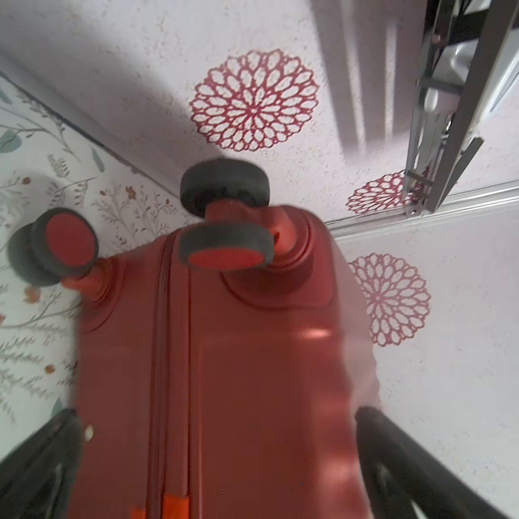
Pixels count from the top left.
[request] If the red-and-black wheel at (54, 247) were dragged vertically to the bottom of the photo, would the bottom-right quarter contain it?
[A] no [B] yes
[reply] A
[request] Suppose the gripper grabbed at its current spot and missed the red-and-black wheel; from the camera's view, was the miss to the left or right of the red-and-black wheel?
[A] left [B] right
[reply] B
